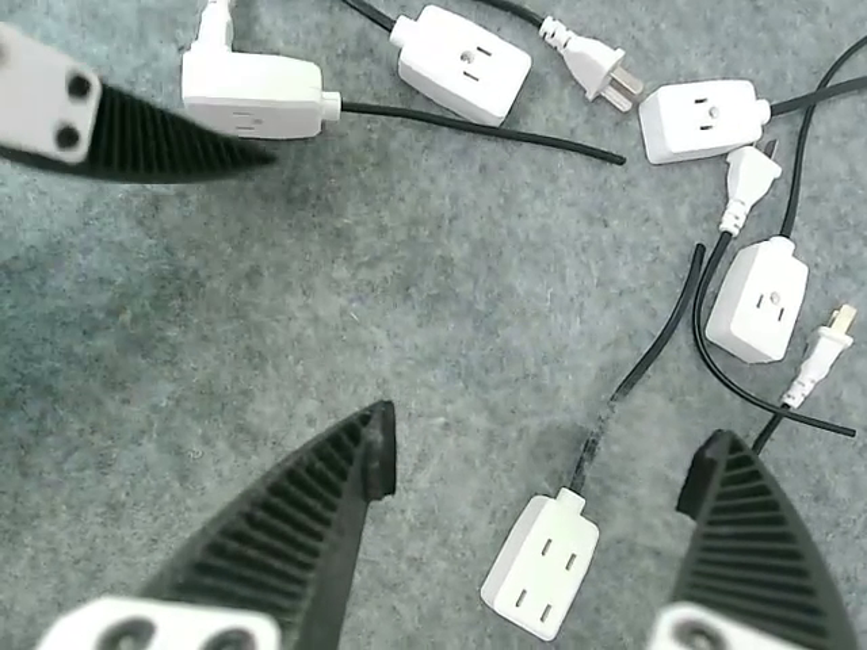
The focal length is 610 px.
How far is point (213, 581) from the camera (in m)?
0.081
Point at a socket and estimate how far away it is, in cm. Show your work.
Location: (542, 562)
Edges: (513, 622), (577, 494)
Apparent size = √((577 − 513)² + (622 − 494)²) = 143 px
Actual size ≈ 5.7 cm
Distance from the camera = focal length × actual size / apparent size = 610 × 5.7 / 143 = 24.3 cm
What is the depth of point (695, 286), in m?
0.288
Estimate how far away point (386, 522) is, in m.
0.252
